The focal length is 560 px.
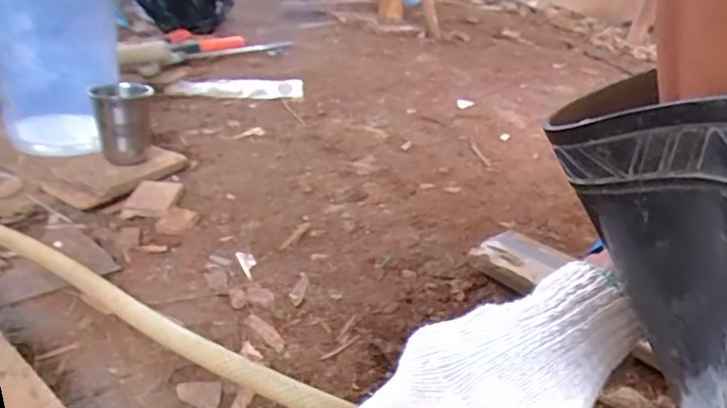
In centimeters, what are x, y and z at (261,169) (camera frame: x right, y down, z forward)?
(-13.7, -4.6, 74.5)

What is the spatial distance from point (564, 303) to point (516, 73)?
1012 millimetres

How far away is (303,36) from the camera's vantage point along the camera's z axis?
140.8 cm

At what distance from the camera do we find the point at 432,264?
0.589 m

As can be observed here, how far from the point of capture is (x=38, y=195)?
64.8 cm

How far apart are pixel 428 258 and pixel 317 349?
178 millimetres

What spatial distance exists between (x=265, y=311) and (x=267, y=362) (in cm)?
6.3

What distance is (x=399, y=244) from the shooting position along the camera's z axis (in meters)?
0.614

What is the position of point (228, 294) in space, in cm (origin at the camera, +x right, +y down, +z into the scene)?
(-12.5, 8.4, 51.2)

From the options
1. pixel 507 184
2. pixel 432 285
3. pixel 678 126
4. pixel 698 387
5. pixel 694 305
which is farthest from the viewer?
pixel 507 184

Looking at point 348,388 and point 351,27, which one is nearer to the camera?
point 348,388

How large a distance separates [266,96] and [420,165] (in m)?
0.373

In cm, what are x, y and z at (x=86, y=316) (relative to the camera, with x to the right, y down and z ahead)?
(-24.3, 9.9, 48.5)

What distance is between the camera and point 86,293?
0.504 metres

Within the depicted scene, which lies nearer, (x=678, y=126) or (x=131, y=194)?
(x=678, y=126)

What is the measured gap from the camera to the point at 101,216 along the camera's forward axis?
64.3 cm

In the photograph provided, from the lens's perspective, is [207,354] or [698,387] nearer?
[698,387]

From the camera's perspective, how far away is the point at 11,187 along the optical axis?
2.162 ft

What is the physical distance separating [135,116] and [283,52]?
67.0 cm

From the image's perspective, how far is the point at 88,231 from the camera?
0.610 m

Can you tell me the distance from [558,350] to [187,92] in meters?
0.898

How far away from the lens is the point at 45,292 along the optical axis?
1.697ft

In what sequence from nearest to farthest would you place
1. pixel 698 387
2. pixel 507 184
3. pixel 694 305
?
pixel 694 305, pixel 698 387, pixel 507 184
